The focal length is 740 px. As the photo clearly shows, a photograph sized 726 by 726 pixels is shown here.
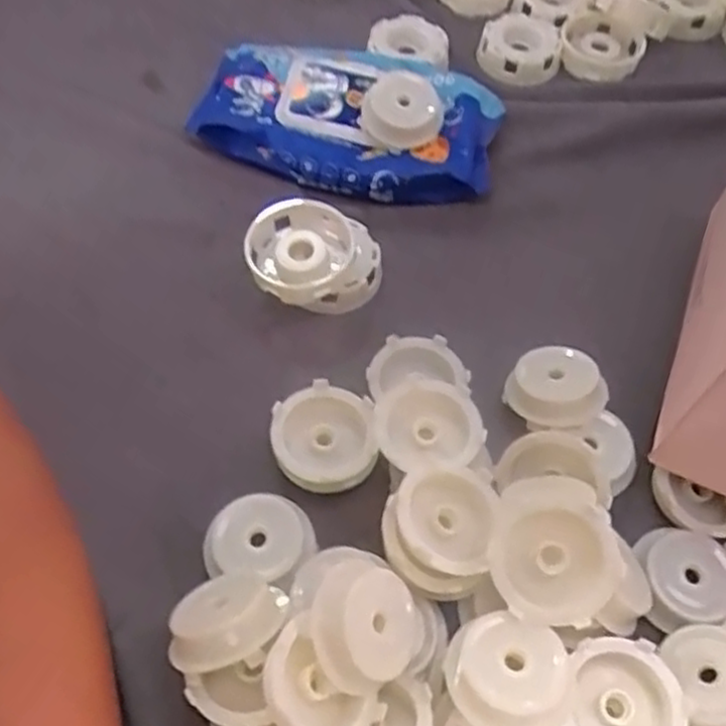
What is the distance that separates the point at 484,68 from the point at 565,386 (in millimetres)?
293

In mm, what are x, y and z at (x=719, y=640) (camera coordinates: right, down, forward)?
(160, 125, 332)

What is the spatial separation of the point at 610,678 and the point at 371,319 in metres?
0.231

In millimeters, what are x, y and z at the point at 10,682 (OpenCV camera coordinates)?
(-133, 121, 281)

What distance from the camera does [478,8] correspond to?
1.915 ft

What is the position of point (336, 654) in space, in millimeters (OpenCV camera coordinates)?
(-11, 118, 300)

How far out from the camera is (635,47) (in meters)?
0.560

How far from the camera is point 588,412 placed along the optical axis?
1.308 feet

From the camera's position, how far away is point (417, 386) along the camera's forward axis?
39.2cm

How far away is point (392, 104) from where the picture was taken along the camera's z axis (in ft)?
1.586

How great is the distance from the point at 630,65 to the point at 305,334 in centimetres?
33.4

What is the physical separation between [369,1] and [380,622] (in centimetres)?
48.1

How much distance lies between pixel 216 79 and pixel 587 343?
31.8cm

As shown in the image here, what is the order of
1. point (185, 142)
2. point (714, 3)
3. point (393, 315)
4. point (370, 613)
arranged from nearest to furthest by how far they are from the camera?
point (370, 613)
point (393, 315)
point (185, 142)
point (714, 3)

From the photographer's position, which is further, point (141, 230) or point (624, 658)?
point (141, 230)

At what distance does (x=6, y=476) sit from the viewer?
0.315 m

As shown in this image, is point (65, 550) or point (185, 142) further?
point (185, 142)

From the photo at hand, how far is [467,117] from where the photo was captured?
1.653ft

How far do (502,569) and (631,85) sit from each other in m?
0.407

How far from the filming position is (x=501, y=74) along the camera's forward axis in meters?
0.557

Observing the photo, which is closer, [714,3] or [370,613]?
[370,613]

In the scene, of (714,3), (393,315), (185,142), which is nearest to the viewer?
(393,315)

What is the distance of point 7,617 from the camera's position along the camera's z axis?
0.293 m
